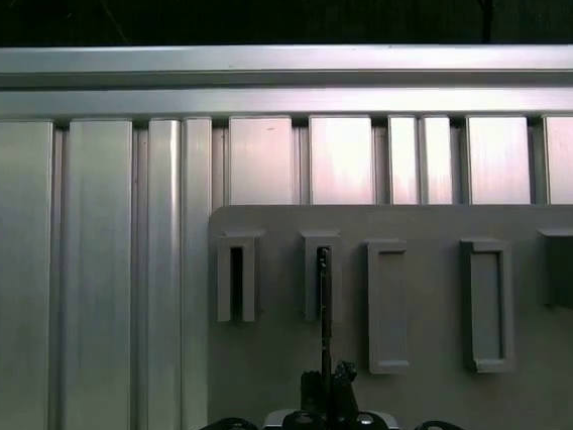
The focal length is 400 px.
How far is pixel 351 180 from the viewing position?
195mm

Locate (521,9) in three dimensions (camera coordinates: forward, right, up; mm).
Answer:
(1009, 606, 531)

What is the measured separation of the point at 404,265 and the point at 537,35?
112.6 cm

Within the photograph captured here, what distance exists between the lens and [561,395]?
0.610 feet

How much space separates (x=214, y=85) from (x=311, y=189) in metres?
0.071

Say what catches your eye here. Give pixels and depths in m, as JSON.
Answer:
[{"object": "slotted holder", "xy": [321, 267], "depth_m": 0.172}]

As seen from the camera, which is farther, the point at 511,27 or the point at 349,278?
the point at 511,27

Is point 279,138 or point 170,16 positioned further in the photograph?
point 170,16

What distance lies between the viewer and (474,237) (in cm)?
18.8

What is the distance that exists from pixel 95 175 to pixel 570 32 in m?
1.248

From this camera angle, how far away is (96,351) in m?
0.190

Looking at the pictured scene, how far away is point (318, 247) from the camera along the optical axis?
17.4 centimetres

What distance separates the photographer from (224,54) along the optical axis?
19.5 centimetres

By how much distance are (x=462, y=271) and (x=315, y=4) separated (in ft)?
3.202

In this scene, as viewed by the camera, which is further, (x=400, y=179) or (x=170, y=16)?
(x=170, y=16)

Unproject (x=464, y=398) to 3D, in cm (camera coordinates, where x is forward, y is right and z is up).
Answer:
(18.5, 8.4, -8.6)

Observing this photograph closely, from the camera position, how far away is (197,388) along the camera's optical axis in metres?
0.190

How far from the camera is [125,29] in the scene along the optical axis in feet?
3.203
